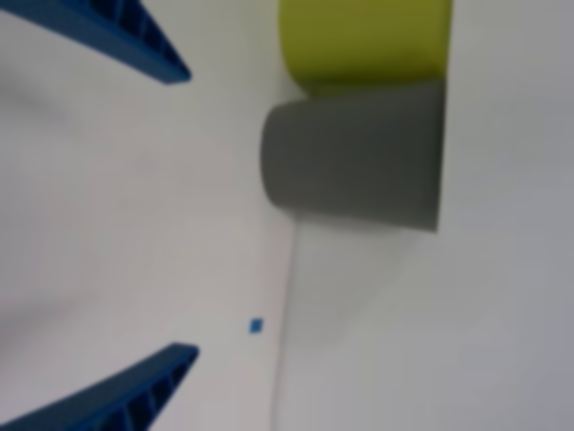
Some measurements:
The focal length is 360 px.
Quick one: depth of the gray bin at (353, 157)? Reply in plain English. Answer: It's 16.3 inches away.
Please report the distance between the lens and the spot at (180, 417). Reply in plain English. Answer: Approximately 13.9 inches.
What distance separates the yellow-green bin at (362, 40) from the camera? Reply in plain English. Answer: That's 18.2 inches.
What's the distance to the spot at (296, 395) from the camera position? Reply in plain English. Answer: I'd estimate 22.6 inches.
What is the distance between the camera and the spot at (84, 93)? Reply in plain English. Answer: The depth is 9.1 inches.
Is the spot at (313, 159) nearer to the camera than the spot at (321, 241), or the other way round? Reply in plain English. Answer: It looks like the spot at (313, 159) is nearer.
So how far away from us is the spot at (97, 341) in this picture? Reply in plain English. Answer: Approximately 10.0 inches.
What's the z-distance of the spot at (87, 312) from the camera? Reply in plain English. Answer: Approximately 9.6 inches.
